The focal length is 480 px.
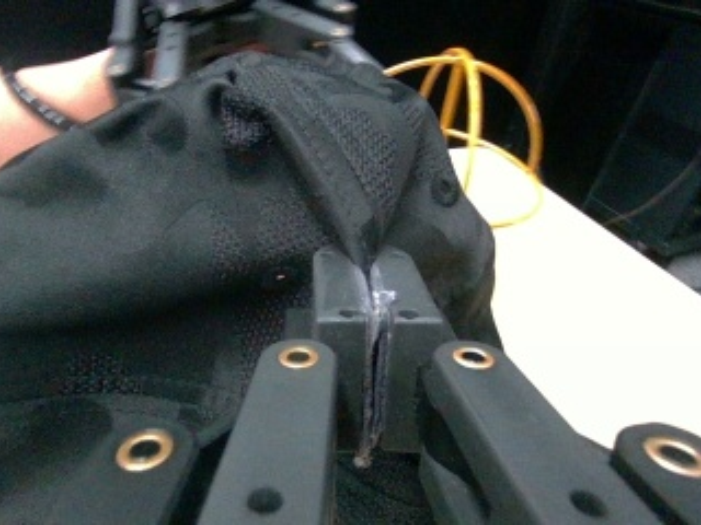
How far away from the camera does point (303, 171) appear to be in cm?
12.6

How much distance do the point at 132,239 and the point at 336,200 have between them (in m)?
0.06

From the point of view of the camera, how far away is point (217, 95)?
0.444 ft

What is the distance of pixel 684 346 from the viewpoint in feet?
1.65

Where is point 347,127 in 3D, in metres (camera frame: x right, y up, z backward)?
(-0.001, 0.039, -0.139)

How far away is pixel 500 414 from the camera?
6.3 cm

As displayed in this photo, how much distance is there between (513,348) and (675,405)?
0.455 ft

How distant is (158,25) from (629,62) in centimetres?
157.9

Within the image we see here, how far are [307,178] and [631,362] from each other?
0.46m

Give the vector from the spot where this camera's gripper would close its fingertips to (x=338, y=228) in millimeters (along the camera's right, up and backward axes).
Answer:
(-2, 17, -8)

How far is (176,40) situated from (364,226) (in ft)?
0.48

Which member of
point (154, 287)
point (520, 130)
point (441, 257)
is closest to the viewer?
point (154, 287)

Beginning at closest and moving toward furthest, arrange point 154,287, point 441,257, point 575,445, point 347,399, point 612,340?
point 575,445 < point 347,399 < point 154,287 < point 441,257 < point 612,340

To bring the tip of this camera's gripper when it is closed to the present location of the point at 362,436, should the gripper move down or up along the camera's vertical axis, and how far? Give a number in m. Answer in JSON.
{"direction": "down", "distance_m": 0.023}

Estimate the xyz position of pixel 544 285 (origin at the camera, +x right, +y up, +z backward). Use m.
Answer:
(0.217, -0.026, -0.556)

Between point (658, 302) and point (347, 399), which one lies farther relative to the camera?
point (658, 302)

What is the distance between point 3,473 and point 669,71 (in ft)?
5.75

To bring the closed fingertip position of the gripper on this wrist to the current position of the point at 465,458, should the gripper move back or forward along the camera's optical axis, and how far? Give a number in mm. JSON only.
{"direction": "back", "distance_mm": 48}

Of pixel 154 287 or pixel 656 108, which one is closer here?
pixel 154 287

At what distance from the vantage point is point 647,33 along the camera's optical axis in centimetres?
137.1

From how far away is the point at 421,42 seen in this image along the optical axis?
1.34m

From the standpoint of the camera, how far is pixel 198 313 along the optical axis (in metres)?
0.12

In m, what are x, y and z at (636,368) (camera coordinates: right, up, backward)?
(0.267, -0.100, -0.469)

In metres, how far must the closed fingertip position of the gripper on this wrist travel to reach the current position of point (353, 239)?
0.01

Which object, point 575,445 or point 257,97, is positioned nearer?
point 575,445

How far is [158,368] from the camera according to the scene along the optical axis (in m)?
0.12

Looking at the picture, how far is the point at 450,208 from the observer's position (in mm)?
169
